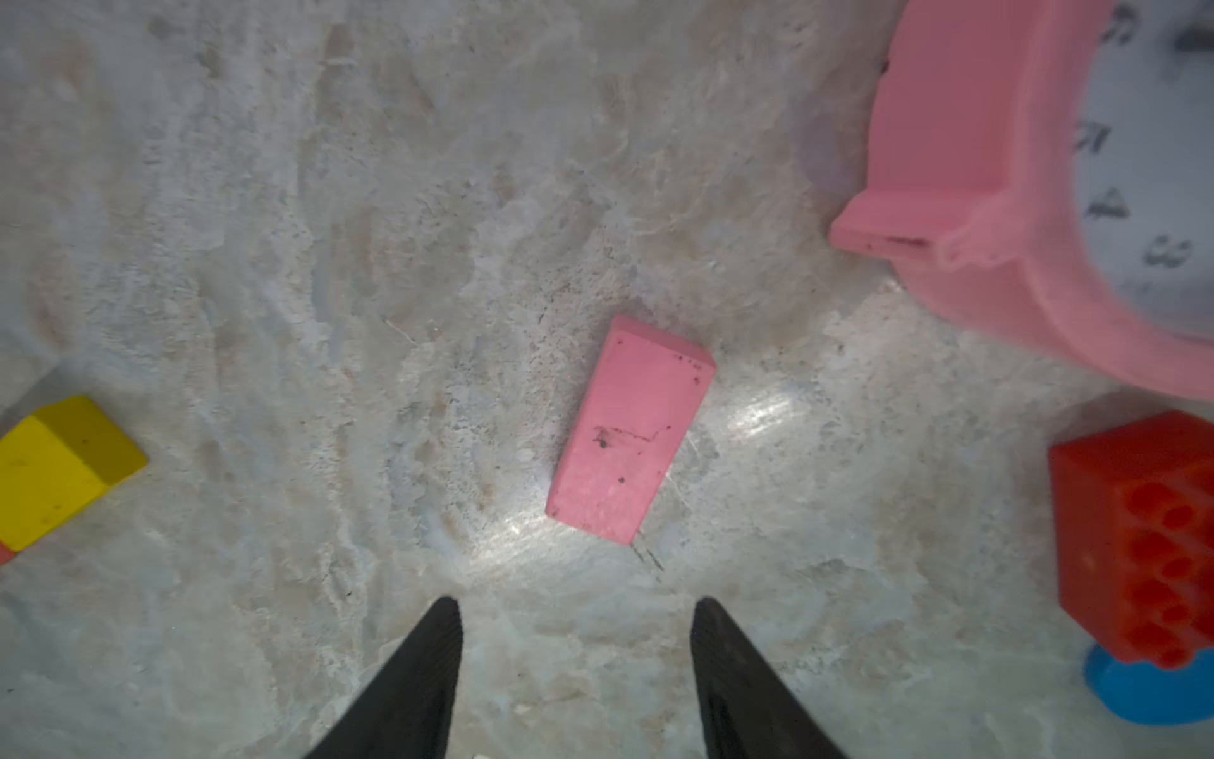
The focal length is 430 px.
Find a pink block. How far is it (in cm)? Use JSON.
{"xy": [655, 372], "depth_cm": 11.6}
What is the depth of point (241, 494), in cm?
16.1
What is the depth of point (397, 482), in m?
0.15
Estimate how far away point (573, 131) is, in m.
0.11
